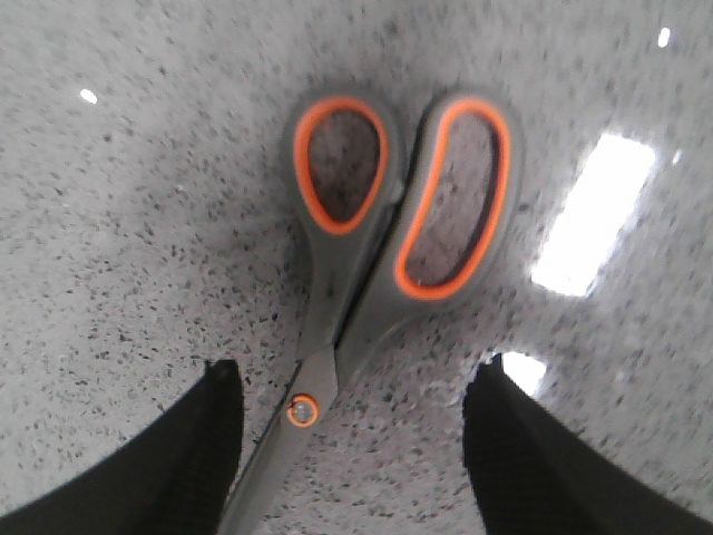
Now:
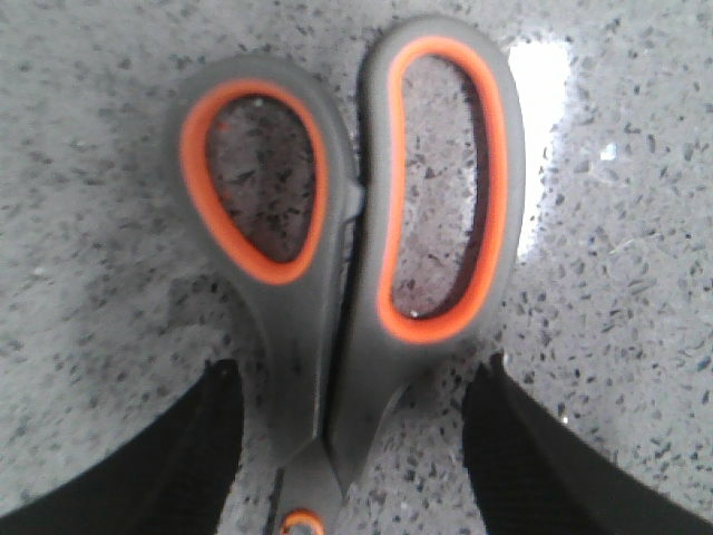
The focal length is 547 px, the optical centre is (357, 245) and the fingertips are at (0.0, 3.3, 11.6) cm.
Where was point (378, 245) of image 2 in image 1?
[405, 225]
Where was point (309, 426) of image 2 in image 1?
[328, 333]
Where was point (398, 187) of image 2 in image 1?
[429, 189]
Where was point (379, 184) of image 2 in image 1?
[417, 184]
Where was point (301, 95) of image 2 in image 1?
[381, 116]
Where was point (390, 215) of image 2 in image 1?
[419, 207]
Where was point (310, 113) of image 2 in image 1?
[384, 128]
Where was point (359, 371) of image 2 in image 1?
[370, 306]
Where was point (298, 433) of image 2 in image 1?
[319, 337]
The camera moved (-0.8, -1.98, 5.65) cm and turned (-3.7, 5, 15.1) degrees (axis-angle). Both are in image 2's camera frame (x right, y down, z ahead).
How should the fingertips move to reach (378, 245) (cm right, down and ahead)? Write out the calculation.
In image 1: (405, 225)
Lens distortion: small
With the camera's turn undone = (405, 225) rotated by (3.7, -5, -15.1) degrees = (346, 184)
Shift in y = 184 - 245 = -61 px
Pixels from centre = 184 - 245 = -61 px
Depth = (focal length * move down - pixels from centre * move ahead) / shift = (547 * (-1.98) - (-61) * 5.65) / (-61) = (-1083.06 - (-344.65)) / (-61) = -738.41 / (-61) = 12.1 cm
Right of the camera = (x - centre x) * depth / focal length = (378 - 357) * 12.1 / 547 = 0.5 cm
Down from the camera = (y - centre y) * depth / focal length = (245 - 245) * 12.1 / 547 = 0.0 cm
From the fingertips = (right, down, depth) - fingertips = (0.5, 0.0, 12.1) - (0.0, 3.3, 11.6) = (0.5, -3.3, 0.5) cm
Would the fingertips close on that exact spot? no
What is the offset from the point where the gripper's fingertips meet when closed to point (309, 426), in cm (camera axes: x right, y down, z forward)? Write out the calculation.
In image 1: (328, 333)
Lens distortion: small
With the camera's turn undone = (328, 333) rotated by (3.7, -5, -15.1) degrees = (300, 309)
Shift in y = 309 - 426 = -117 px
Pixels from centre = 309 - 245 = 64 px
Depth = (focal length * move down - pixels from centre * move ahead) / shift = (547 * (-1.98) - 64 * 5.65) / (-117) = (-1083.06 - 361.6) / (-117) = -1444.66 / (-117) = 12.3 cm
Right of the camera = (x - centre x) * depth / focal length = (309 - 357) * 12.3 / 547 = -1.1 cm
Down from the camera = (y - centre y) * depth / focal length = (426 - 245) * 12.3 / 547 = 4.1 cm
From the fingertips = (right, down, depth) - fingertips = (-1.1, 4.1, 12.3) - (0.0, 3.3, 11.6) = (-1.1, 0.8, 0.7) cm
Would the fingertips close on that exact spot? yes
